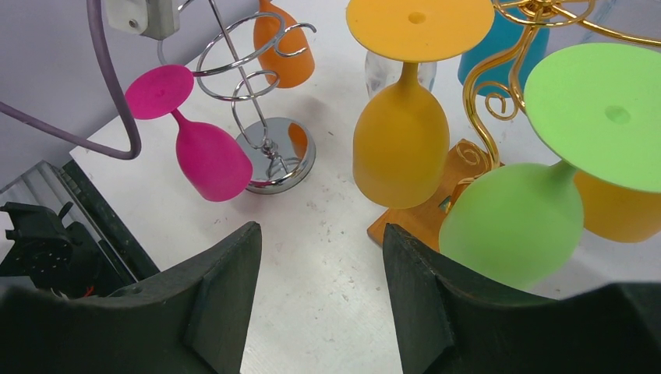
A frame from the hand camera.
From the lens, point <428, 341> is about 84 millimeters away.
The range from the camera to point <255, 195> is 547 millimeters.
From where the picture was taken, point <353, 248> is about 479 millimeters away.
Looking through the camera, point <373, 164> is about 266 millimeters away.
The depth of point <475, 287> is 76 millimeters.
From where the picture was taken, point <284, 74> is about 499 millimeters away.
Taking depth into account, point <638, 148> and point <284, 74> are 443 millimeters apart.
